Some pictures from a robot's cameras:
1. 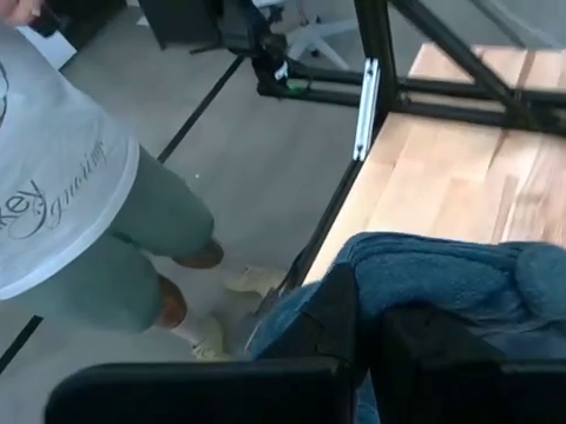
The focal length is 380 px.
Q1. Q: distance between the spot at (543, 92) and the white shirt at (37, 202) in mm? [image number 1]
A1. Somewhere around 820 millimetres.

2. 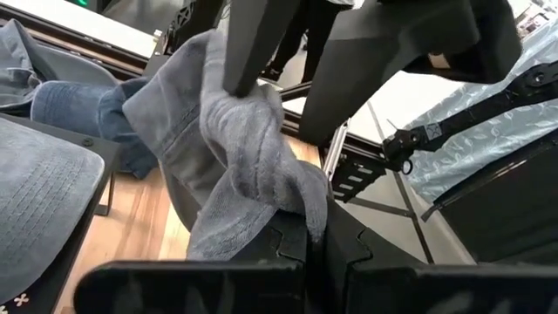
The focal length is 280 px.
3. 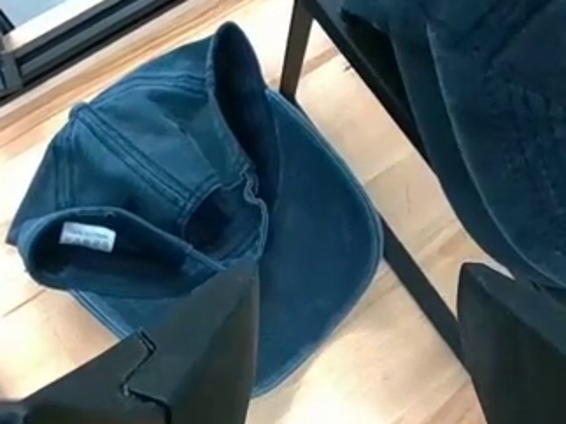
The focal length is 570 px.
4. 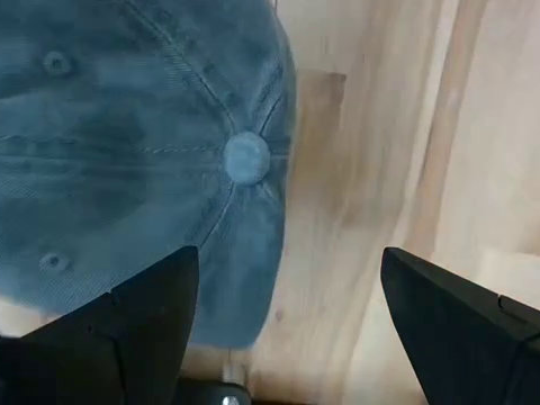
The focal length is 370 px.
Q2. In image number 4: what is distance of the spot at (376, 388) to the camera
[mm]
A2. Somewhere near 204 millimetres.

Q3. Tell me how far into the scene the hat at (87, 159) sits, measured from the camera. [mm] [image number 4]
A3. Looks like 117 millimetres.

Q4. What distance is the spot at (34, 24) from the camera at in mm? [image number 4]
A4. Estimated at 108 millimetres.

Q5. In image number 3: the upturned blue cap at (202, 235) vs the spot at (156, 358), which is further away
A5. The upturned blue cap at (202, 235) is more distant.

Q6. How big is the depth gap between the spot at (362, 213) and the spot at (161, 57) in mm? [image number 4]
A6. That's about 69 millimetres.

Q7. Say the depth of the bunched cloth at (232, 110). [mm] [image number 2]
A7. Estimated at 95 millimetres.

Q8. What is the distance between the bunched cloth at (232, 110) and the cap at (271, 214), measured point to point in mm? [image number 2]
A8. About 37 millimetres, straight-line.

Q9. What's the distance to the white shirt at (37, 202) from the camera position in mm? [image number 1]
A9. The camera is 663 millimetres from the white shirt at (37, 202).

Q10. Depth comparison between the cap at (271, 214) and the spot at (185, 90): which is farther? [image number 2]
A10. The spot at (185, 90) is the farther one.

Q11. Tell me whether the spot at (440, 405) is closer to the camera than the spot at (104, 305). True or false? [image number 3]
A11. false

